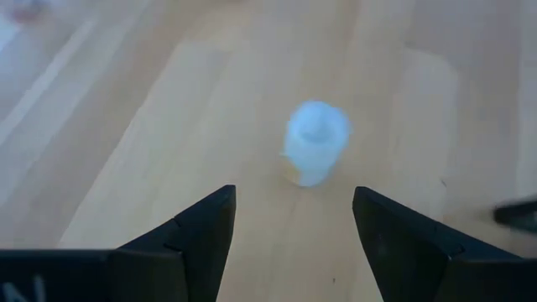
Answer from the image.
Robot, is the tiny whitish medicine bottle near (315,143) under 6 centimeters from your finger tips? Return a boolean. true
